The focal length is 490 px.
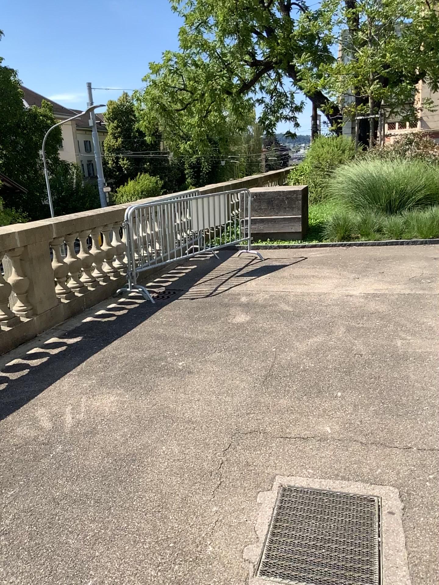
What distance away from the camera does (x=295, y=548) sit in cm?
195

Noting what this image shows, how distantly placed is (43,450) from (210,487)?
3.53 feet

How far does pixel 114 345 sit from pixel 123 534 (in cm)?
246

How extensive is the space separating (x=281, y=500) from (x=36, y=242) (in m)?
3.66

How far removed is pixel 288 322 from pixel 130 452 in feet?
7.75

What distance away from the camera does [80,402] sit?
338 cm

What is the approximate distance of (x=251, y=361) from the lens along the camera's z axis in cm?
385

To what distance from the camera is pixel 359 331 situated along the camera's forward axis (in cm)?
425

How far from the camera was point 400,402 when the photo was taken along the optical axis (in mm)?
2982

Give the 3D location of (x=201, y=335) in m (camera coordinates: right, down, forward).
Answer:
(-0.16, 0.46, 4.52)

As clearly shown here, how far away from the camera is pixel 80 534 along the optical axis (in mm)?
2133

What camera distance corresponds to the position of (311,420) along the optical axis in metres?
2.87

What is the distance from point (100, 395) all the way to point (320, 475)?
1.73m

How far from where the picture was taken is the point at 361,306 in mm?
4914

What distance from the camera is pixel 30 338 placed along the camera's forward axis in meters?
4.83

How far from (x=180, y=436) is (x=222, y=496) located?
0.60 meters

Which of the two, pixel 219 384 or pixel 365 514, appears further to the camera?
pixel 219 384

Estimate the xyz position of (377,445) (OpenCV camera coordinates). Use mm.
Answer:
(838, 842, 2568)

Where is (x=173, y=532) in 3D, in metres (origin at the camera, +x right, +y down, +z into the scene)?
(-0.19, 1.06, 2.10)
